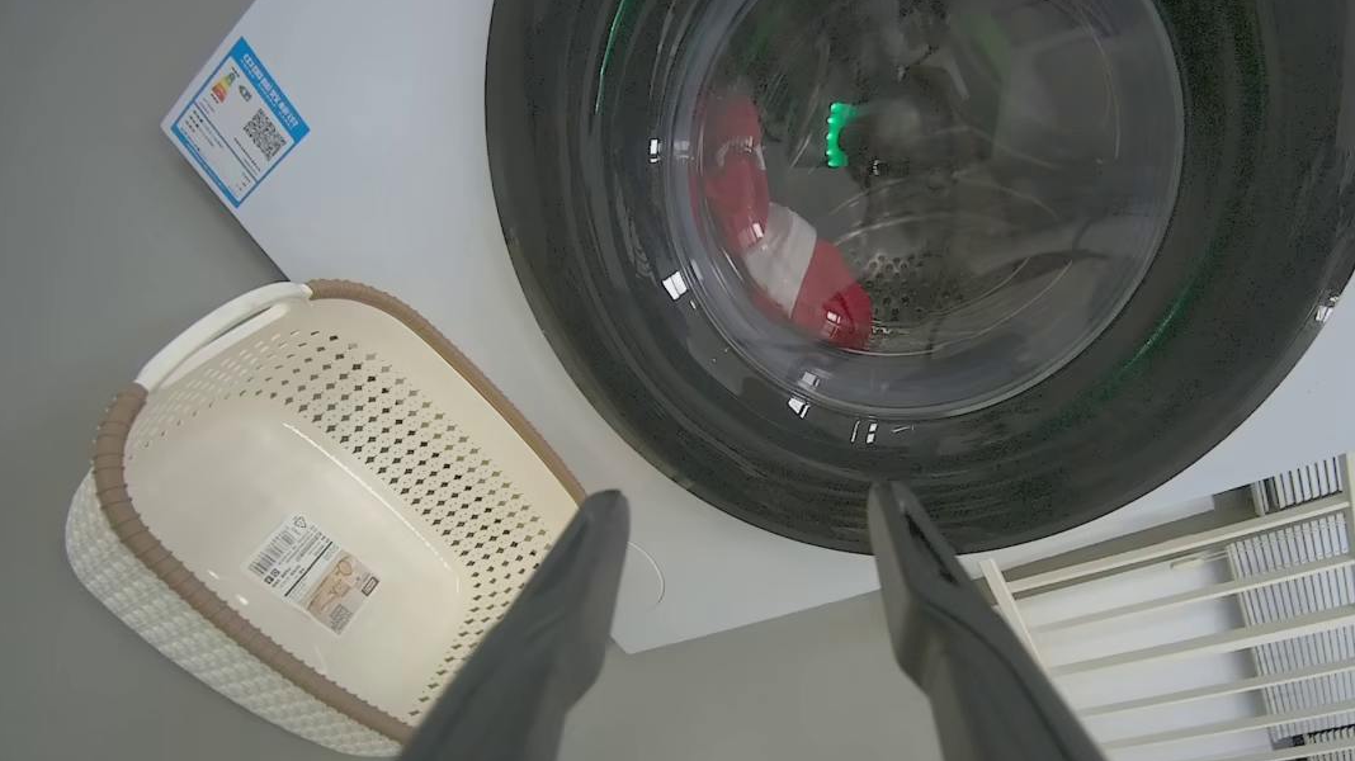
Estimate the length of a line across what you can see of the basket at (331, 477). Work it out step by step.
True span ~ 23.4 cm
Endpoints: (185, 667), (441, 336)
Apparent span = sqrt((441 - 185)**2 + (667 - 336)**2) = 418 px
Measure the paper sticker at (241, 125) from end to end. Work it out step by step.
True span ~ 7.1 cm
Endpoints: (201, 87), (279, 161)
Apparent span = sqrt((279 - 201)**2 + (161 - 87)**2) = 108 px
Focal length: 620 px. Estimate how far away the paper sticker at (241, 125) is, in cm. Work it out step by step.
Distance = focal length * true span / apparent span = 620 * 7.1 / 108 = 40.8 cm
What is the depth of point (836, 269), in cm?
48.7
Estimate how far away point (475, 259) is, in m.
0.428
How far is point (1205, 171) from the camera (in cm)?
32.2
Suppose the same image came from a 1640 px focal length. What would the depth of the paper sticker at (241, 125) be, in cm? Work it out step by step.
Distance = focal length * true span / apparent span = 1640 * 7.1 / 108 = 107.8 cm
